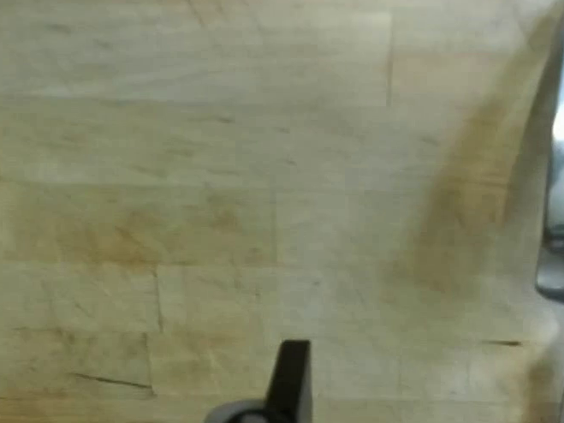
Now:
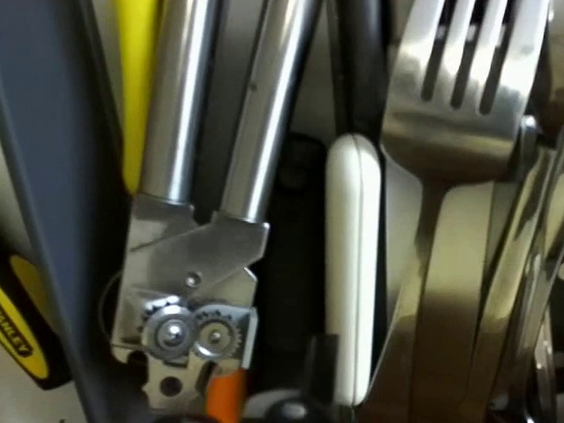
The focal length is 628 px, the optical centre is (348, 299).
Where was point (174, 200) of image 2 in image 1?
out of view
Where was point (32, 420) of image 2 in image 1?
out of view
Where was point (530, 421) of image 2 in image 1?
out of view
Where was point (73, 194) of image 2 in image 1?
out of view
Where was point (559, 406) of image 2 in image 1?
out of view
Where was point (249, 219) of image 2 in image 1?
out of view
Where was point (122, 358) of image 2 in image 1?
out of view
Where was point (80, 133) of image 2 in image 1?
out of view
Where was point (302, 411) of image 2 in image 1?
on the gripper
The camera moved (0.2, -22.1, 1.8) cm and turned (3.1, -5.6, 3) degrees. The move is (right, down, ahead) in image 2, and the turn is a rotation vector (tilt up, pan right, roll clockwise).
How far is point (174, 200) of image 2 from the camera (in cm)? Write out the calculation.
Match in image 1: out of view, so can't triangulate
Estimated depth: about 21.8 cm
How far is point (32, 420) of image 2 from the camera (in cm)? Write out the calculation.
Match in image 1: out of view, so can't triangulate
Estimated depth: about 32.0 cm
